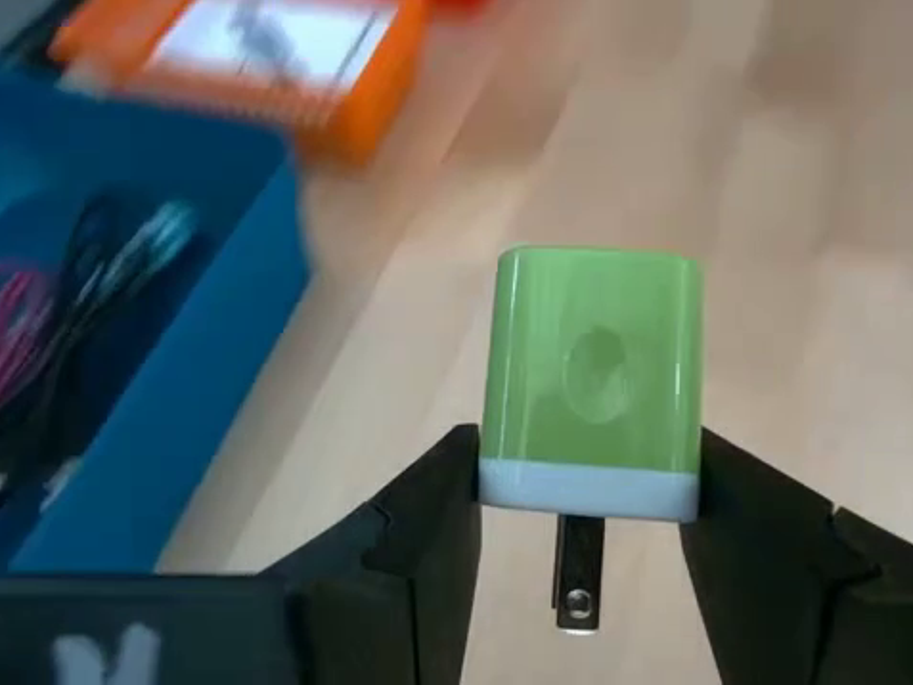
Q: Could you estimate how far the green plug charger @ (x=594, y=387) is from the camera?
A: 3.4 in or so.
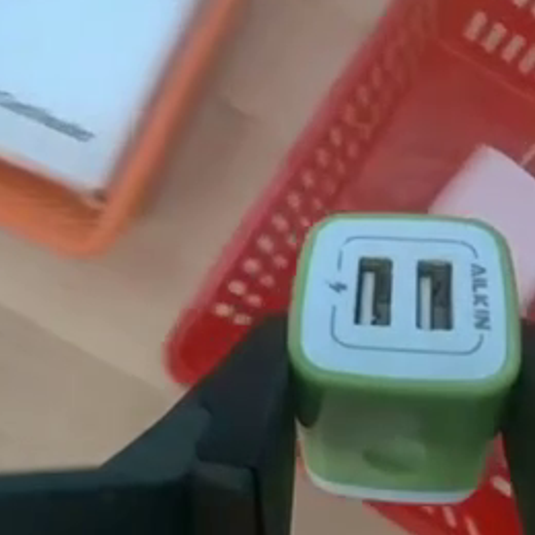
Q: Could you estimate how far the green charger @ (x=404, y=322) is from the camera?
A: 3.6 in or so.
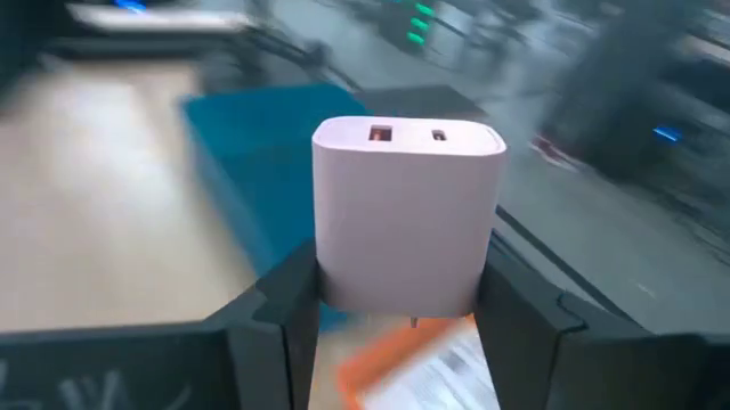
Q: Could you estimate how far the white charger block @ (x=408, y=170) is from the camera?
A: 3.0 in or so.
